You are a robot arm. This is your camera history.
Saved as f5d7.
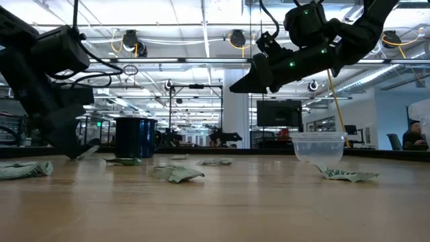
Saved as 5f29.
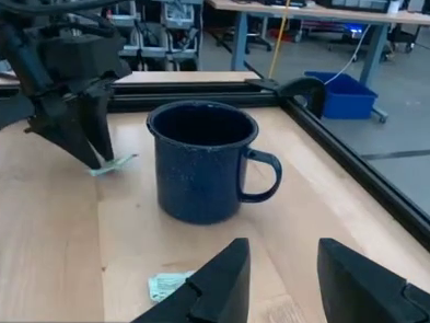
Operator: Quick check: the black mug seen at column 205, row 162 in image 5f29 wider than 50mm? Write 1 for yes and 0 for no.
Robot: 1
